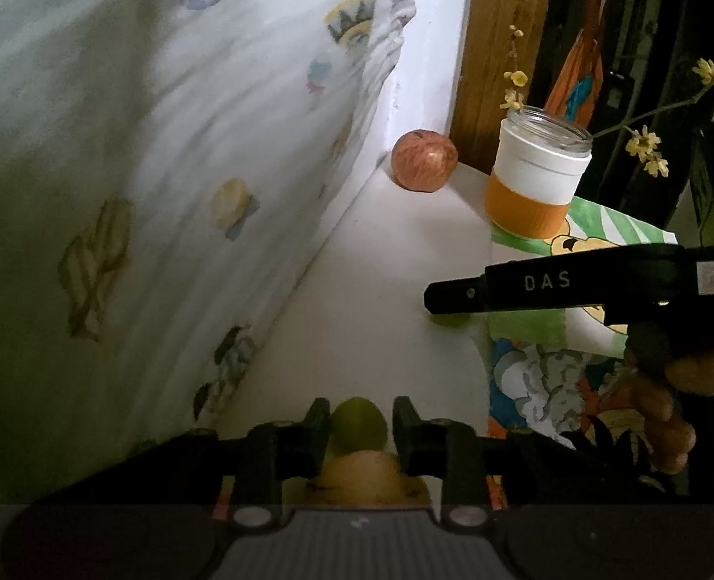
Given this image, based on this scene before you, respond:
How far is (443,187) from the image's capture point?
14.60 inches

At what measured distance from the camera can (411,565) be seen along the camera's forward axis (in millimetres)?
42

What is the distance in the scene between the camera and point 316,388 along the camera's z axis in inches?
7.48

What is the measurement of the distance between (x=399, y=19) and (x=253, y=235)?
0.567 feet

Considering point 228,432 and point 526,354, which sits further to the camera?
point 526,354

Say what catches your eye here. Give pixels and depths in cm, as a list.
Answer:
- small green fruit [357,425]: 14.7 cm
- yellow fruit [365,478]: 11.4 cm
- cartoon-print mat [546,373]: 19.7 cm
- printed white quilt [158,199]: 8.2 cm
- red apple [424,160]: 32.7 cm

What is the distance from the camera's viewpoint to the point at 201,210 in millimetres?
100

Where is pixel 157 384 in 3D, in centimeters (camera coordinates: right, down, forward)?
(-5.8, 2.6, 9.3)

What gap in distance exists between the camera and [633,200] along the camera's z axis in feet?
5.693

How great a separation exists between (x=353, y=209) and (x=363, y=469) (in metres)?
0.239

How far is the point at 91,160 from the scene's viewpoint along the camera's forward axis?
52 mm

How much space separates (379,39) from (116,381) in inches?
7.60

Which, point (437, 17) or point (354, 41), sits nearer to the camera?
point (354, 41)

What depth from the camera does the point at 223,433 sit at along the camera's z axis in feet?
0.540

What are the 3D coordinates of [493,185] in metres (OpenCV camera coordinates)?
(0.124, -0.097, 0.312)

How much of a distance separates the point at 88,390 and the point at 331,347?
15.3cm

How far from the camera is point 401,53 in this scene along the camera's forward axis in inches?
13.07

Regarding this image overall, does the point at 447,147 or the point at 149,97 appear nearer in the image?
the point at 149,97
